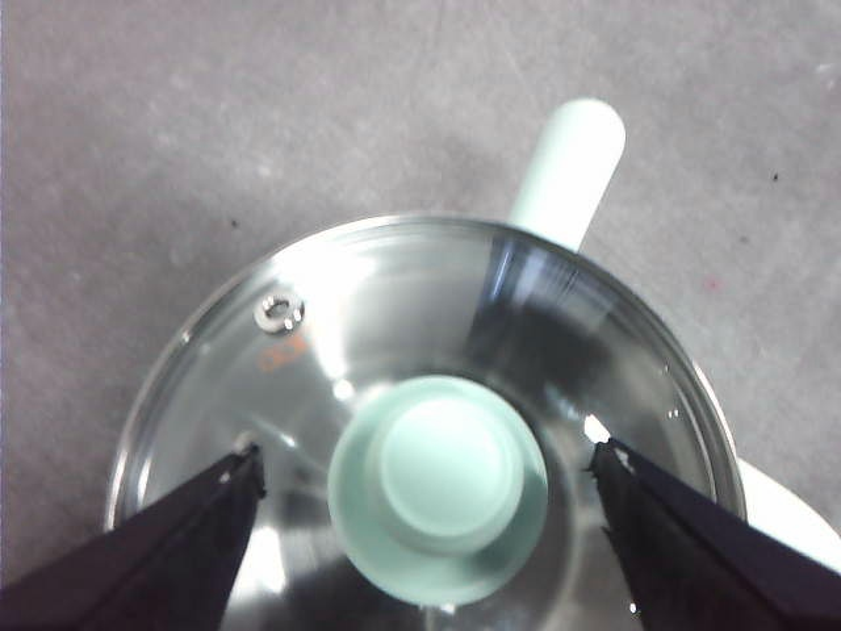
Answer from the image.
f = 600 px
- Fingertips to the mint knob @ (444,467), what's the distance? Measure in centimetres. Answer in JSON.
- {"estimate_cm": 1.1}
